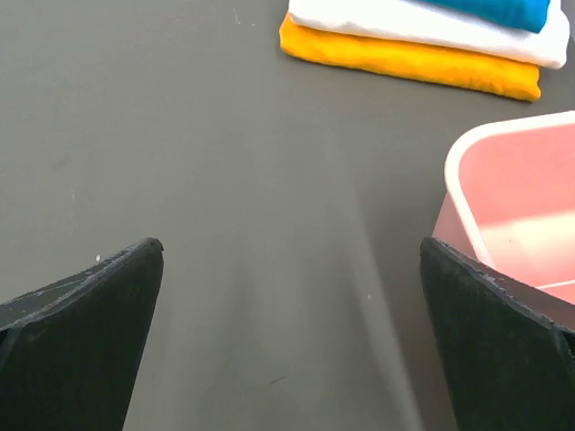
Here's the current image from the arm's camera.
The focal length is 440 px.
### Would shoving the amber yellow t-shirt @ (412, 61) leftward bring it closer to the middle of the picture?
yes

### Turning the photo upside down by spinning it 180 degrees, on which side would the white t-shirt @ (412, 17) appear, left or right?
left

